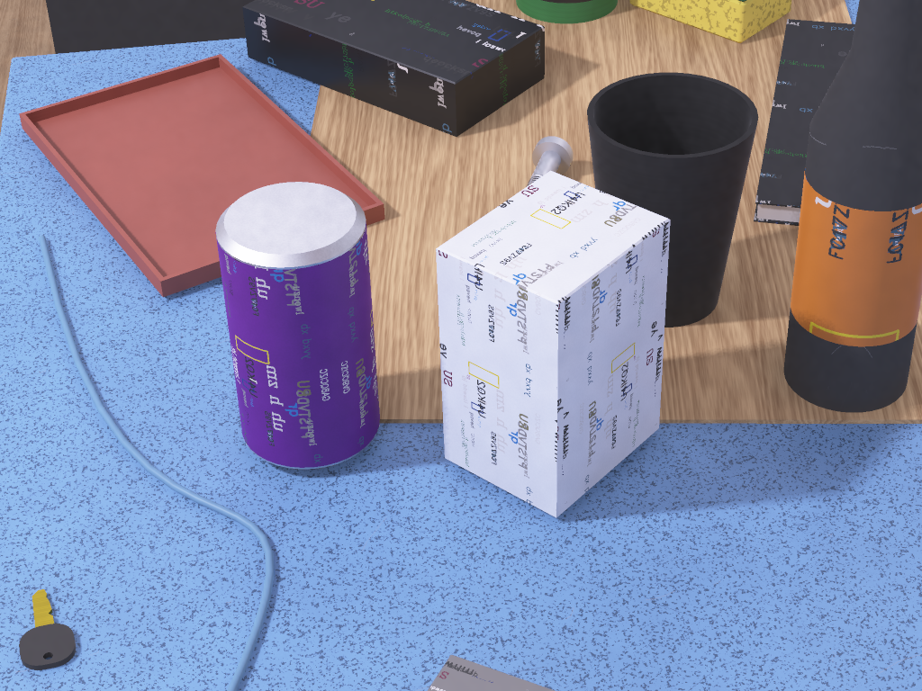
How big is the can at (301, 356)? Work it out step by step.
Physical size ≈ 13.3 cm
Opposite edges: (287, 183), (311, 469)
Apparent size = √((311 − 287)² + (469 − 183)²) = 287 px
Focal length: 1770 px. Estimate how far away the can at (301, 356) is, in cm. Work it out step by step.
Distance = focal length × physical size ÷ apparent size = 1770 × 13.3 ÷ 287 = 82.0 cm
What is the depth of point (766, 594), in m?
0.760
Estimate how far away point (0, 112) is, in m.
2.806
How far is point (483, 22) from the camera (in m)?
1.102
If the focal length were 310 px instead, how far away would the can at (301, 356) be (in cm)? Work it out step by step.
Distance = focal length × physical size ÷ apparent size = 310 × 13.3 ÷ 287 = 14.4 cm
